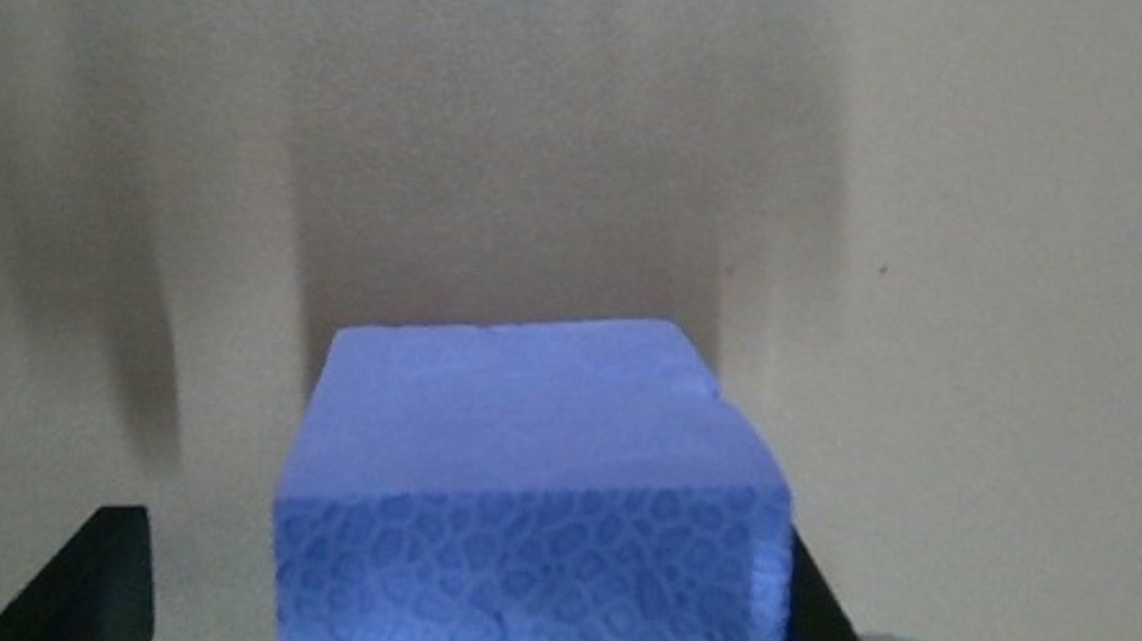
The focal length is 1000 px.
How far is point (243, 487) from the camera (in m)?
0.17
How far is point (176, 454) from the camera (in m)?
0.17
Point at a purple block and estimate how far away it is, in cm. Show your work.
Location: (533, 523)
Edge pixels: (276, 557), (790, 557)
Size in pixels = 790 - 276 = 514 px
Physical size: about 5.8 cm
Distance = focal length * physical size / size in pixels = 1000 * 5.8 / 514 = 11.3 cm
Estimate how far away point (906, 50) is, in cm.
16.8
